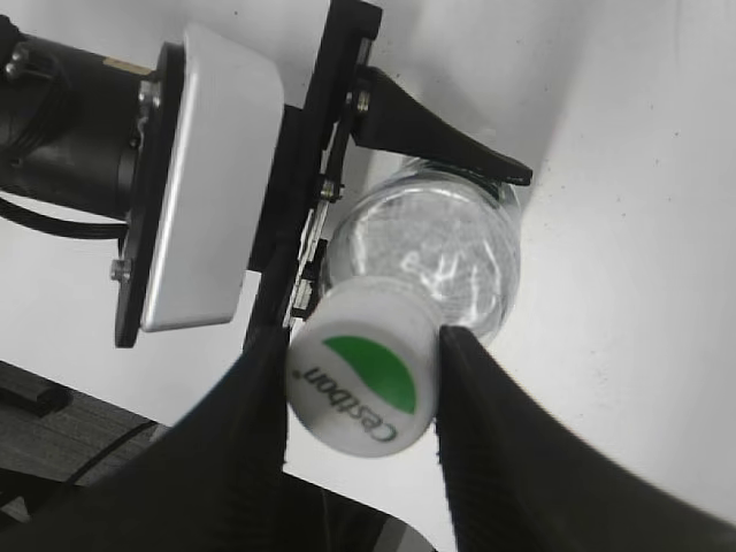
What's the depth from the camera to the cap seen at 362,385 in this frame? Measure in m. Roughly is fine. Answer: 0.11 metres
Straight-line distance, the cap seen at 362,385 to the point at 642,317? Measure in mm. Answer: 199 millimetres
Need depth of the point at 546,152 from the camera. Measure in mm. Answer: 248 millimetres
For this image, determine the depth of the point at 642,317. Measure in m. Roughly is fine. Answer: 0.26 metres
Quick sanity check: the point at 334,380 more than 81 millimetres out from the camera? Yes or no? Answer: yes
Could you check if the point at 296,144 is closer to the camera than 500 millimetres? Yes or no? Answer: yes
